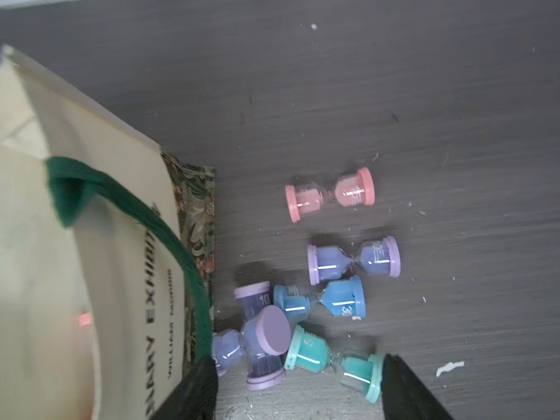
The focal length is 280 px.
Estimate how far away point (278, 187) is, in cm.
37.2
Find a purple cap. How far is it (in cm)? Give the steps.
Location: (256, 288)
Opposite edges: (234, 294), (270, 285)
Size in the image = sqrt((270 - 234)^2 + (294 - 285)^2) = 37 px
Real size ≈ 4.1 cm
Distance = focal length * real size / size in the image = 280 * 4.1 / 37 = 31.0 cm
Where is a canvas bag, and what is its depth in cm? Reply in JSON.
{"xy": [53, 341], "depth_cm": 25.2}
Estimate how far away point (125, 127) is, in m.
0.245
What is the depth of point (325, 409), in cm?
31.7
